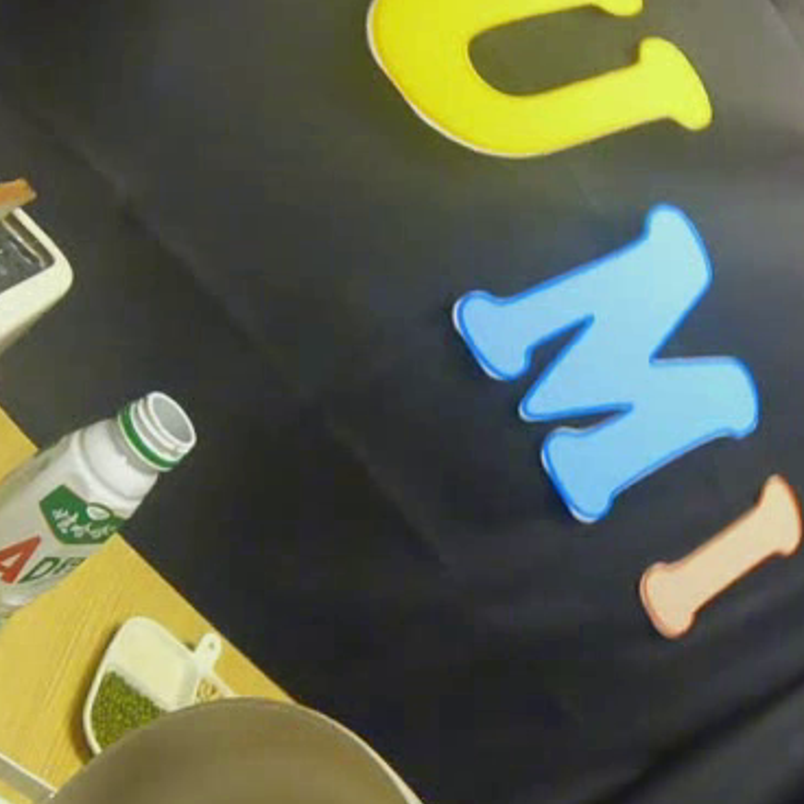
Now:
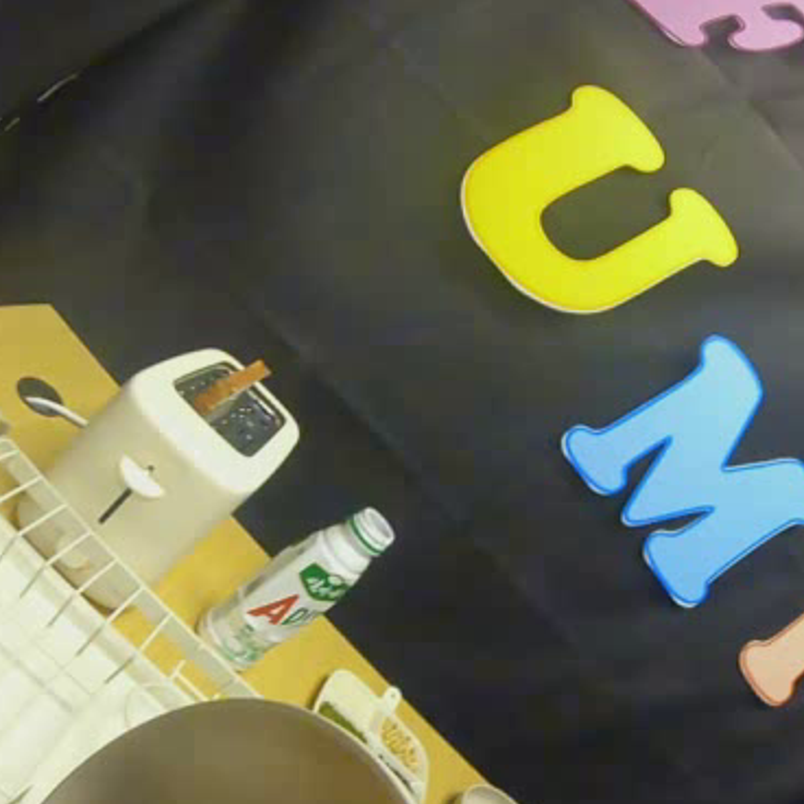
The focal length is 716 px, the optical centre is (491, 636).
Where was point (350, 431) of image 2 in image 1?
[169, 281]
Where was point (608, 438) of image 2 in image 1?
[514, 310]
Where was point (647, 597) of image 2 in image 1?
[540, 507]
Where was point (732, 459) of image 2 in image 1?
[663, 352]
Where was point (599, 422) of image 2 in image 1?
[505, 291]
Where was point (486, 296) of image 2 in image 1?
[380, 127]
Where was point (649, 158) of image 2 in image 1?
[624, 2]
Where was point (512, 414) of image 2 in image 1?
[393, 273]
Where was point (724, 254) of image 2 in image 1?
[694, 116]
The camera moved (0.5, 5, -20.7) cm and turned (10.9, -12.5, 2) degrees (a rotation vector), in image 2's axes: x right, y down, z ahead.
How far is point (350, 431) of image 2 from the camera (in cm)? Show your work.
In image 1: (169, 281)
Lens distortion: too large to triangulate
Estimated depth ≈ 87.0 cm
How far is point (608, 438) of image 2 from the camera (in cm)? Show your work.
In image 1: (514, 310)
Lens distortion: too large to triangulate
Estimated depth ≈ 93.1 cm
